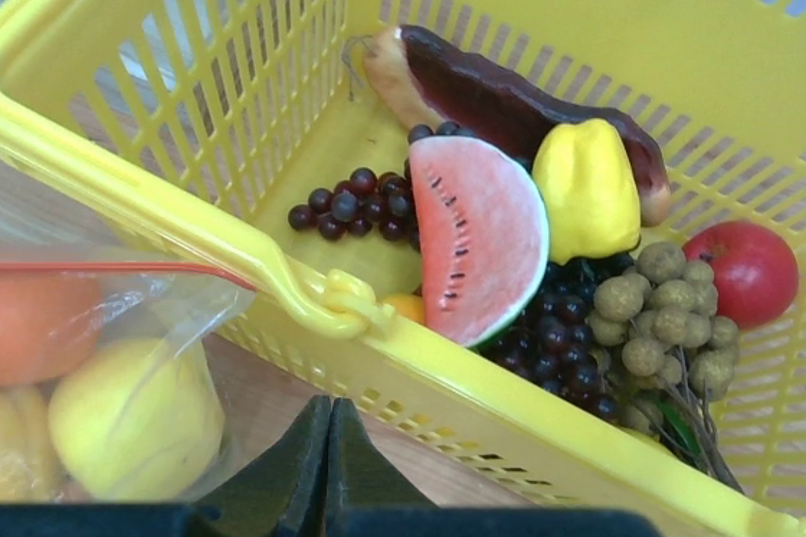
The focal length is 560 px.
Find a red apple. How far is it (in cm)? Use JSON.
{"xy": [749, 271], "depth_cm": 38.7}
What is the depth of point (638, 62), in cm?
36.3
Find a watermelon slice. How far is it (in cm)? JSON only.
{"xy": [475, 236], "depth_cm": 34.5}
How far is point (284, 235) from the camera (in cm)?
43.4
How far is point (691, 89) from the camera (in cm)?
36.2
